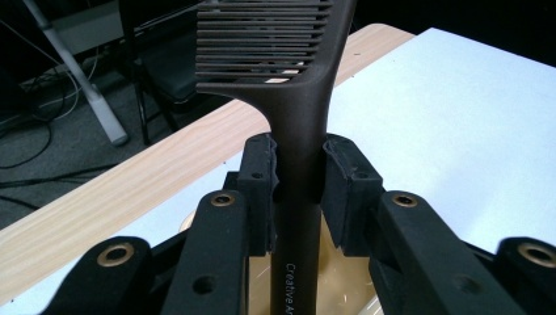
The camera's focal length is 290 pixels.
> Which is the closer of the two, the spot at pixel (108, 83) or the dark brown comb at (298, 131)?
The dark brown comb at (298, 131).
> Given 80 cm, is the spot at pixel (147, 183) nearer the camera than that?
Yes.
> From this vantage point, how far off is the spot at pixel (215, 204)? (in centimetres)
Approx. 7.3 cm.
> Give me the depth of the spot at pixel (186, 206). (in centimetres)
Approx. 26.2 cm.
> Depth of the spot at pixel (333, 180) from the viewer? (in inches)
Approx. 3.6 in.
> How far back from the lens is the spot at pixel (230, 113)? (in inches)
Approx. 14.3 in.
